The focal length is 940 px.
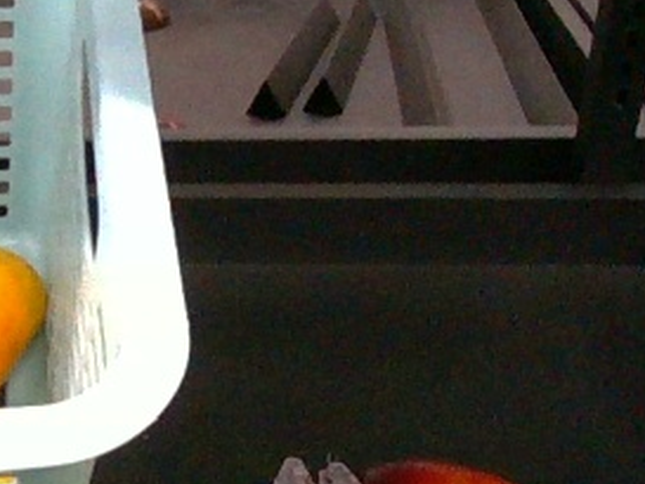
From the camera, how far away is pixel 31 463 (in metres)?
0.210

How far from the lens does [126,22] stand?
34.1cm

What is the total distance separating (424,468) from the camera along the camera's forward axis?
0.588 m

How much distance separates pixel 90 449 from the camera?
214 millimetres

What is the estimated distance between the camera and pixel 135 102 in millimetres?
311

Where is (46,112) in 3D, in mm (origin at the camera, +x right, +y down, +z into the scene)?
(-133, -62, 445)

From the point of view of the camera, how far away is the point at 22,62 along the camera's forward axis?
1.413 ft

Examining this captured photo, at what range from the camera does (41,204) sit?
477 mm

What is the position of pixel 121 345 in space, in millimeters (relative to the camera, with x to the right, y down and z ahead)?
(-52, 27, 239)

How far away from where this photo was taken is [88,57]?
34.9cm

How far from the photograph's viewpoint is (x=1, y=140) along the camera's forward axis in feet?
1.502
